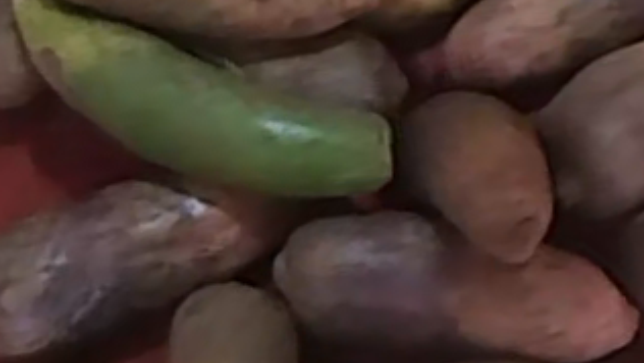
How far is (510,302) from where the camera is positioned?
0.59 m

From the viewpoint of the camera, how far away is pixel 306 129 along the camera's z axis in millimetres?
579

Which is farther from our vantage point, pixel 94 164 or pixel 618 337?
pixel 94 164

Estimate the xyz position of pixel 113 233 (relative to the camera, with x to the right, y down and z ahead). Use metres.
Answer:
(-0.103, 0.025, 0.597)

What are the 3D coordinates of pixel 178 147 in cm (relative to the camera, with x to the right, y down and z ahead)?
(-6.9, -1.6, 58.4)

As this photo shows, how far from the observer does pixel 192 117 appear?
1.887 feet

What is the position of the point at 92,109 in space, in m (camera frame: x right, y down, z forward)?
(-0.113, -0.036, 0.598)

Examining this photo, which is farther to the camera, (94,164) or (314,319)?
(94,164)

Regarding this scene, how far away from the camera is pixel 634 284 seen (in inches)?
24.00

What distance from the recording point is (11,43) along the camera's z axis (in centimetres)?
64.1

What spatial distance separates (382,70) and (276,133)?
0.09 meters

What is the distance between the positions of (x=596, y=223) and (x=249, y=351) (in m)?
0.19

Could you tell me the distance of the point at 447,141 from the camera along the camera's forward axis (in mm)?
584

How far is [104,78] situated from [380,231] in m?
0.15

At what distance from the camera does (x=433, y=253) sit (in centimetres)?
59.1

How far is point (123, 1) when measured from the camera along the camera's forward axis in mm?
591

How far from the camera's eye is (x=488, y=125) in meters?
0.58

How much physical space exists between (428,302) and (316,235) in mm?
63

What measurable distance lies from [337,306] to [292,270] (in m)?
0.03

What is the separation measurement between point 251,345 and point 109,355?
0.378 ft
